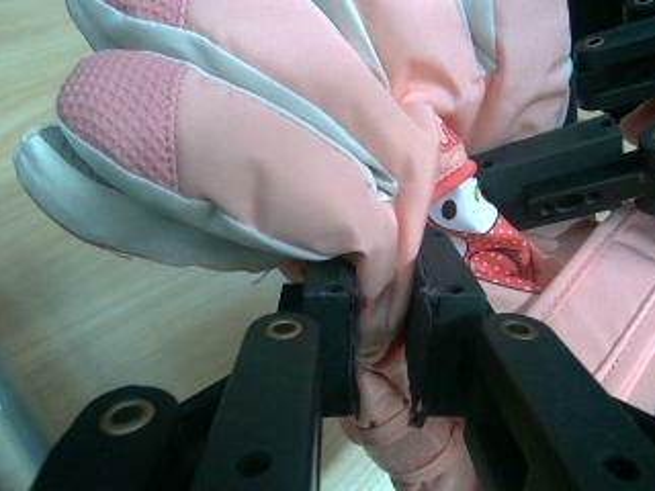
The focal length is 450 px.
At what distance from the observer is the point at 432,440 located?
0.093 metres

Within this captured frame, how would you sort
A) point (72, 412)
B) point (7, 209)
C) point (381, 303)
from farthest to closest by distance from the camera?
1. point (7, 209)
2. point (72, 412)
3. point (381, 303)

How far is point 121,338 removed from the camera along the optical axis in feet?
0.763

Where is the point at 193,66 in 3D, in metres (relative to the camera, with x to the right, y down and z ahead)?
(-0.021, -0.028, 0.069)

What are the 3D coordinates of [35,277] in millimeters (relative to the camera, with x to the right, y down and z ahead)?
(-155, 17, 236)

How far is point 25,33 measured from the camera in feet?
1.002

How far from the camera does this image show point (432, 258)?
8.2cm

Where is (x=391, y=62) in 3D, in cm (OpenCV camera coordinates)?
(1.2, -3.5, 8.4)

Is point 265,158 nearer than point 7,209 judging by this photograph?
Yes

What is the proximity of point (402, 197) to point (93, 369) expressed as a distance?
205 millimetres

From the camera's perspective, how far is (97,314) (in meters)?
0.235

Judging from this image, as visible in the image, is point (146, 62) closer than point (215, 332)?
Yes

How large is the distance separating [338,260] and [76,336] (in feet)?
0.658

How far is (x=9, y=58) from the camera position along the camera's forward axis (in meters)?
0.293

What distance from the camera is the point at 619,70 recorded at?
0.129m

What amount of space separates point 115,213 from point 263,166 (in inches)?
0.99

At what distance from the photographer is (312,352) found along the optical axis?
0.064 m

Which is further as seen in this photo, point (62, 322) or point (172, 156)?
point (62, 322)

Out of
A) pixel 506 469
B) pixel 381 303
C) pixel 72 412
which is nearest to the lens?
pixel 506 469

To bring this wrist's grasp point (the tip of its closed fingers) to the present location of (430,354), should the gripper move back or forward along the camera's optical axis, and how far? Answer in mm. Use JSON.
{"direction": "back", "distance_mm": 39}

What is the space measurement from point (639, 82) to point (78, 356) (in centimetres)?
25.9

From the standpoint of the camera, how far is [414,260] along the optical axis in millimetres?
83

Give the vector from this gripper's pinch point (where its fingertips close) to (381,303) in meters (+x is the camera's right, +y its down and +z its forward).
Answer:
(-0.001, 0.004, -0.028)

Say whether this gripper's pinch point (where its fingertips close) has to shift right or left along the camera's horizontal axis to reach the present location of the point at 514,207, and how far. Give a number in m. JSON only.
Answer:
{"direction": "right", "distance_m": 0.032}

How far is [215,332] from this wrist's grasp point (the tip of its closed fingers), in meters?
0.156

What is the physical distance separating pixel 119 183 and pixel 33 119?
0.879 feet
